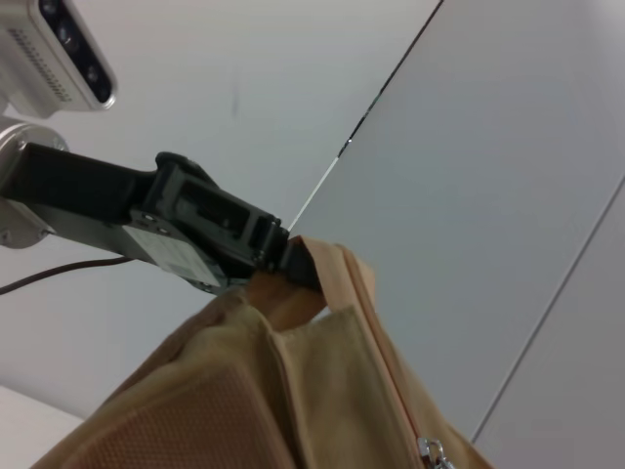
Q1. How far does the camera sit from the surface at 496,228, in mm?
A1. Close to 616 mm.

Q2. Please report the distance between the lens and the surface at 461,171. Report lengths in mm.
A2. About 664 mm.

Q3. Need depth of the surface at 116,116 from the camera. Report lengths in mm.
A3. Estimated at 671 mm.

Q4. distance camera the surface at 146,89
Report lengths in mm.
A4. Maybe 680 mm.

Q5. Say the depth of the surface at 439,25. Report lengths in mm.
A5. That's 760 mm.

